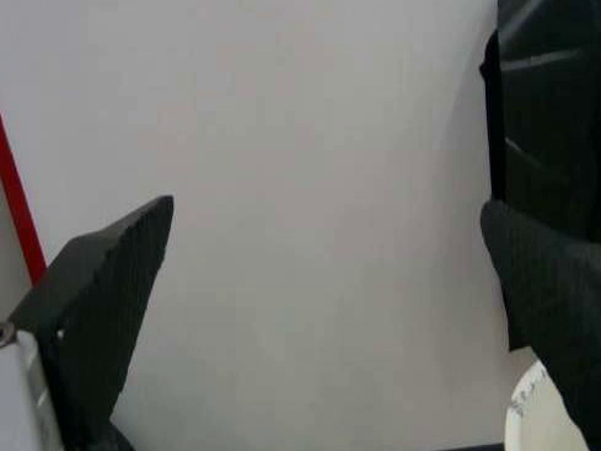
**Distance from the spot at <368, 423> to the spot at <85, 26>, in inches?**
As the crow flies, the spot at <85, 26> to the spot at <368, 423> is 22.2 in.

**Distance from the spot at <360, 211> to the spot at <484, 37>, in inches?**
As the crow flies, the spot at <484, 37> to the spot at <360, 211> is 8.3 in.

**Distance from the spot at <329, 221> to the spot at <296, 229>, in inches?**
As the crow flies, the spot at <296, 229> to the spot at <329, 221> is 1.8 in.

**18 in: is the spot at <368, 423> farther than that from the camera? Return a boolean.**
True

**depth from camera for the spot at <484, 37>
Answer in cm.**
The z-distance from the camera to the spot at <484, 37> is 45.6 cm.

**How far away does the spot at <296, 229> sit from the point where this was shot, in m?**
The estimated depth of the spot at <296, 229> from the camera is 0.532 m.

